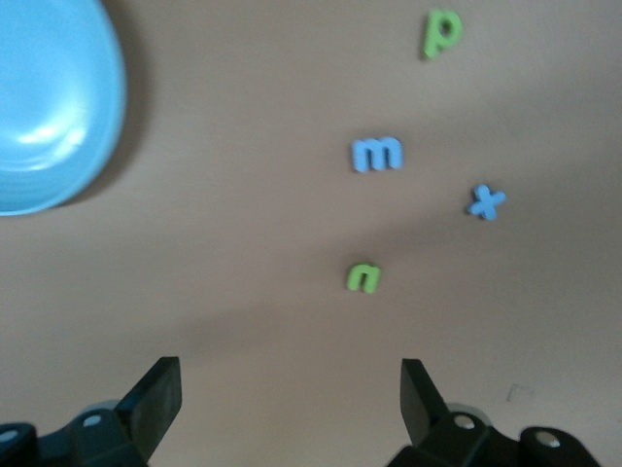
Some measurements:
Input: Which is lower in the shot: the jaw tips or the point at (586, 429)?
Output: The point at (586, 429)
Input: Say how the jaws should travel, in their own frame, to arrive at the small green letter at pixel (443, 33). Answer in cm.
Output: 10.8 centimeters right, 20.5 centimeters up, 13.7 centimeters forward
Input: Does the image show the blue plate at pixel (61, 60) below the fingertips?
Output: No
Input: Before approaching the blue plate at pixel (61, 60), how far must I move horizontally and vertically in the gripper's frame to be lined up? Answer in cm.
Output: 17.4 centimeters left, 18.1 centimeters up
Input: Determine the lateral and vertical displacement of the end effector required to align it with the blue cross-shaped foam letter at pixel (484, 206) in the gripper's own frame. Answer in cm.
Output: 15.0 centimeters right, 7.5 centimeters up
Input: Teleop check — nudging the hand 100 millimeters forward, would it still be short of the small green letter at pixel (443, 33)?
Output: Yes
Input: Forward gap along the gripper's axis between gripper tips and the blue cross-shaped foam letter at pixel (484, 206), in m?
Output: 0.151 meters
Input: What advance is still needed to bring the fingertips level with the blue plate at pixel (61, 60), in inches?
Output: 4.9 inches
